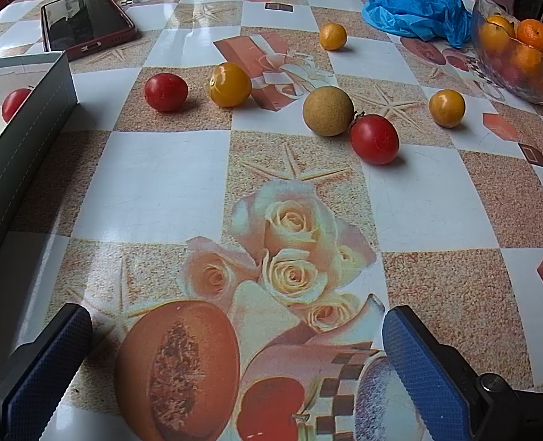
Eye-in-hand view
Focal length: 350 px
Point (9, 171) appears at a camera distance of 11.8 cm.
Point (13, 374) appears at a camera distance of 6.0 cm.
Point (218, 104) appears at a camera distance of 17.3 cm.
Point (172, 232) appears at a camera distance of 13.1 cm.
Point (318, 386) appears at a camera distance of 10.3 cm.
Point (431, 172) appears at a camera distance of 16.5 cm.
